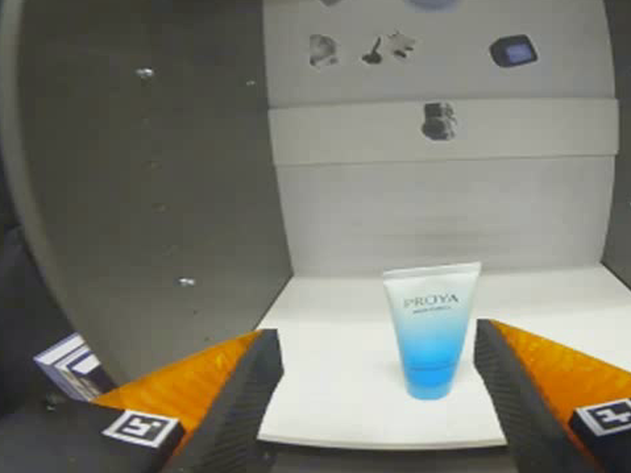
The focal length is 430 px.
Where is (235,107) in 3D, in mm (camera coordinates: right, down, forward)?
(-74, -129, 364)

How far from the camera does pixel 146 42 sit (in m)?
0.235

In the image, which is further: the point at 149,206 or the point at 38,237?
the point at 149,206

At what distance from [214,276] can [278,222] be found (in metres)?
0.153

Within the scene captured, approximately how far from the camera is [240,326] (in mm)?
372

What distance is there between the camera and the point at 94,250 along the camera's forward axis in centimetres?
20.9

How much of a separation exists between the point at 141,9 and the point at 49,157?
0.421ft

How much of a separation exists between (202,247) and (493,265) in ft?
1.047

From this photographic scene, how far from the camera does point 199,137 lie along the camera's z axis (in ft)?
1.023

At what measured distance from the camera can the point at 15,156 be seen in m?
0.156

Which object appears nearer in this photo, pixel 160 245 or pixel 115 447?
pixel 115 447

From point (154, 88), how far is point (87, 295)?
15.1 cm

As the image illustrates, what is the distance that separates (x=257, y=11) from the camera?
0.386 meters

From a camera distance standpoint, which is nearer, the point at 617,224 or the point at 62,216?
the point at 62,216

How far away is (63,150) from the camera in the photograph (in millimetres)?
183

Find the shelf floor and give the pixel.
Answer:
[336,356]

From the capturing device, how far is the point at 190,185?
30.2 centimetres

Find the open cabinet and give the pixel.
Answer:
(428,92)

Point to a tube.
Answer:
(431, 330)

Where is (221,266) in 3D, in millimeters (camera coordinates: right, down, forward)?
(-77, 29, 348)
